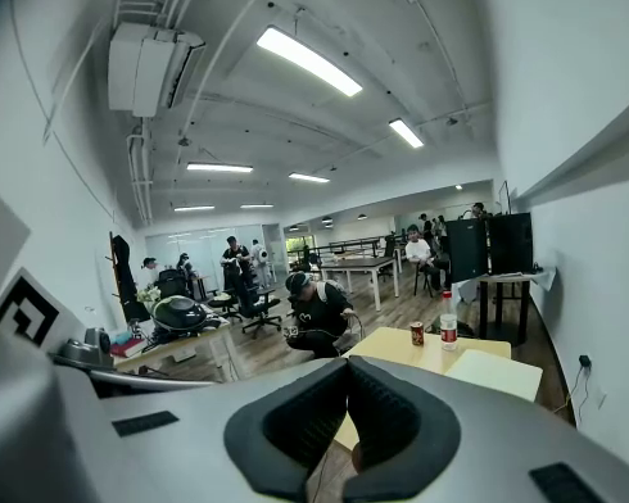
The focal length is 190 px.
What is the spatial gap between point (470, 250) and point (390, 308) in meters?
1.826

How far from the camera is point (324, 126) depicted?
3.366 m

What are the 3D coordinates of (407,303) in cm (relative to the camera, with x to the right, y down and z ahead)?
(145.4, 82.8, 276.2)

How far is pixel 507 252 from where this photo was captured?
3.412 feet

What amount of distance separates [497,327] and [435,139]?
3.970 metres

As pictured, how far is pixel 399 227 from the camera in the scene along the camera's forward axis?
5.345 metres

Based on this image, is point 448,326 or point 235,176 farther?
point 235,176

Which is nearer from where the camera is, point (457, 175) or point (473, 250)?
point (473, 250)

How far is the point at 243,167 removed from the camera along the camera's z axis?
11.599ft

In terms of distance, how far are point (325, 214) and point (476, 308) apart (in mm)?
4894

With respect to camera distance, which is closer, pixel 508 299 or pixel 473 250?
pixel 473 250

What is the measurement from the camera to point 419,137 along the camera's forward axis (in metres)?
2.855

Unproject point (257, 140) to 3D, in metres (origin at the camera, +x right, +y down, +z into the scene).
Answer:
(-1.285, -2.374, 3.916)

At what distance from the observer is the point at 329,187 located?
6.004 meters

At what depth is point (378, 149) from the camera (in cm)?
436.1

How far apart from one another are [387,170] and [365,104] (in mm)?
2294

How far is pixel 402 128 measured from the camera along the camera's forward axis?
2555 mm

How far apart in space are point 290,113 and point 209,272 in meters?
5.126

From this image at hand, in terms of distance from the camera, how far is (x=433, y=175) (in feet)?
12.764

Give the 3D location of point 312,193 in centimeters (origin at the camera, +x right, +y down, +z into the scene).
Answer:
(-9.0, -189.8, 624.1)

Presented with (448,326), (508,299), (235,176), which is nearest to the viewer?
(448,326)

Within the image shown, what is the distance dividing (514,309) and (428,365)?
7.699ft

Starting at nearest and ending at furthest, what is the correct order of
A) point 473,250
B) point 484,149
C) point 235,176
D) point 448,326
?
point 448,326 < point 473,250 < point 484,149 < point 235,176
